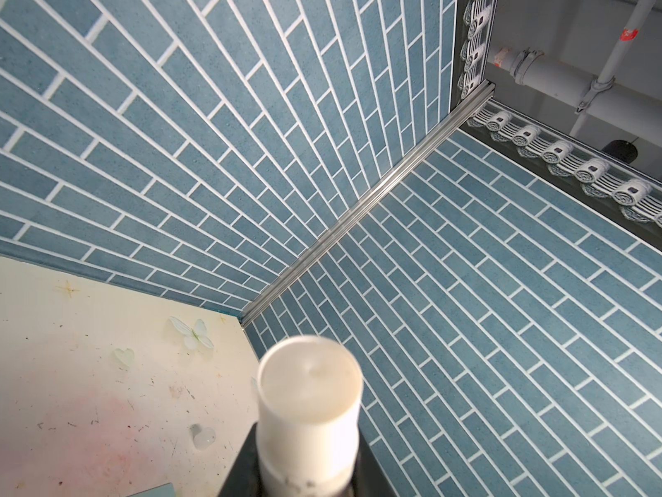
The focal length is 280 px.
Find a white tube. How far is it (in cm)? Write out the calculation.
Location: (309, 370)
Edge pixels: (258, 415), (358, 416)
Apparent size = √((358 - 258)² + (416 - 415)²) = 100 px
Physical size ≈ 2.1 cm
Depth = focal length · physical size / apparent size = 280 · 2.1 / 100 = 5.9 cm
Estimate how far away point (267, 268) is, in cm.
81.5
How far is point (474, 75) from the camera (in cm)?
72.3
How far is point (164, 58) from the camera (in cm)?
37.0
